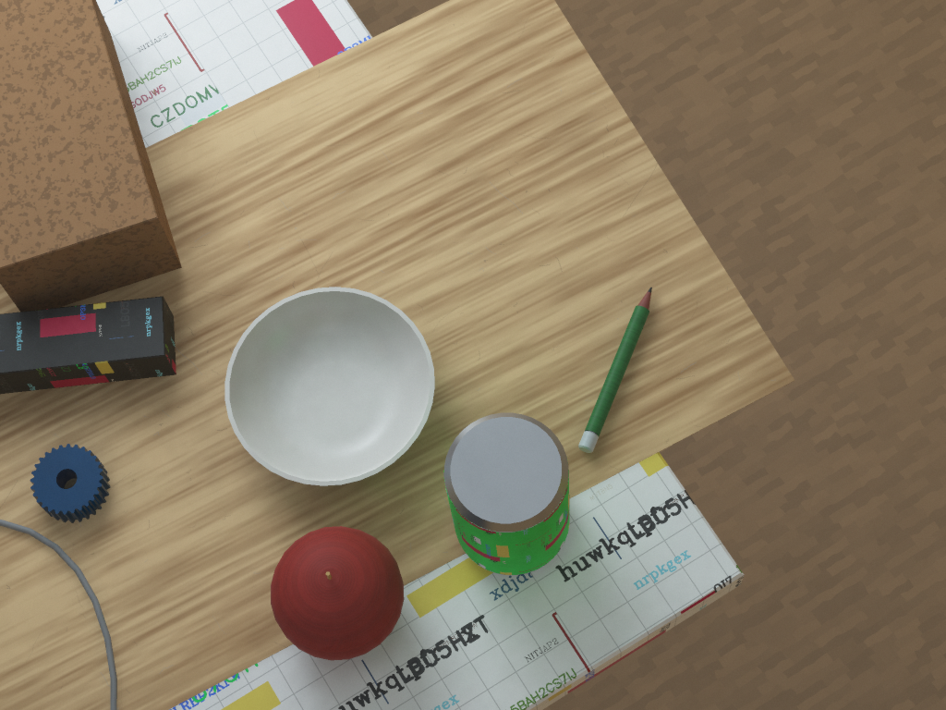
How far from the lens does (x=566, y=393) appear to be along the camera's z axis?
4.185 ft

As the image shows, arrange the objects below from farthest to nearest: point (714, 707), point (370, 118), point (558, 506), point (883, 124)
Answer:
point (883, 124)
point (714, 707)
point (370, 118)
point (558, 506)

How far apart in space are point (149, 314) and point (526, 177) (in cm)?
27.4

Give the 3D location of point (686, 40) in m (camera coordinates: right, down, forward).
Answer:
(0.239, -0.352, 2.170)

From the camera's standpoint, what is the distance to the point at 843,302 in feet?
6.72

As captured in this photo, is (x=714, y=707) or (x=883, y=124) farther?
(x=883, y=124)

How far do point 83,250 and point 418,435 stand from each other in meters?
0.25

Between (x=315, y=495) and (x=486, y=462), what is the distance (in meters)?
0.16

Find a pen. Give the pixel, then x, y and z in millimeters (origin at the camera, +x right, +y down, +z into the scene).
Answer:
(615, 374), at (93, 13, 1268)

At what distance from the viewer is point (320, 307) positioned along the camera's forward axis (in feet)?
4.21

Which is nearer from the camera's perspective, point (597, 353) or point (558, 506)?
point (558, 506)

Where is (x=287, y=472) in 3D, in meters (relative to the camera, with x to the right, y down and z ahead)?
(-0.118, 0.075, 1.235)

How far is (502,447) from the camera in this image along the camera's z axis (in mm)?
1149

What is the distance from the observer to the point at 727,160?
6.940 ft

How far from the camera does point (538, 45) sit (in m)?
1.37

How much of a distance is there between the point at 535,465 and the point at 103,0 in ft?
1.68

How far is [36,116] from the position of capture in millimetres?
1276

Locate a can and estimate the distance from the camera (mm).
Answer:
[508,493], 1139 mm

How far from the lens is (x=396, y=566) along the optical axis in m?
1.19
